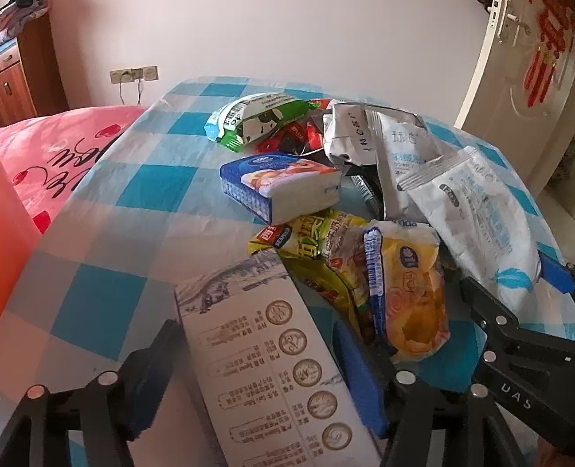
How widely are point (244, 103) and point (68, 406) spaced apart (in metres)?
0.254

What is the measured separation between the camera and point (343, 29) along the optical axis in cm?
101.8

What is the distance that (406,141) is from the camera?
0.198m

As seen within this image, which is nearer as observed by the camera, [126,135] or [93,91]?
[126,135]

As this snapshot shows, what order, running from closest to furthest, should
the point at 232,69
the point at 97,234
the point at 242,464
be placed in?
the point at 242,464, the point at 97,234, the point at 232,69

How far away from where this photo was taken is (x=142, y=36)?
3.470 ft

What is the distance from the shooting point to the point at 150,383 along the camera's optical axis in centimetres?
7.3

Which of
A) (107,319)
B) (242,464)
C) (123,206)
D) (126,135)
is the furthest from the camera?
(126,135)

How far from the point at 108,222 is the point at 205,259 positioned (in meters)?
0.092

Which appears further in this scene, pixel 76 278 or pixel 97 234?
pixel 97 234

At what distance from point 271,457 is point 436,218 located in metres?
0.165

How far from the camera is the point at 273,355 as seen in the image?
0.104 m

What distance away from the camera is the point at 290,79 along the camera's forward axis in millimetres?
1265

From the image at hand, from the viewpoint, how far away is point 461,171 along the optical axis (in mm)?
177

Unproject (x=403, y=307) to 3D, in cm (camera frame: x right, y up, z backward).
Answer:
(6.7, -4.0, -14.1)

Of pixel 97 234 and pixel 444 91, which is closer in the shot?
pixel 97 234

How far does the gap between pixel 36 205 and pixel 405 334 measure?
21.52 inches

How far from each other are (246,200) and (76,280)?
0.447 ft

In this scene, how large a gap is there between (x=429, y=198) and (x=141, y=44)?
166.2cm

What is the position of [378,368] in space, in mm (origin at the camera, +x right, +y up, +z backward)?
(33, -46, -83)

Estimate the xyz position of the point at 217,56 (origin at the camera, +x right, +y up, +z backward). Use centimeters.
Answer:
(-33.5, 94.6, -118.0)

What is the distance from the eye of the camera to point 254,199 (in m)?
0.164

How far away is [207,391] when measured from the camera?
94 mm
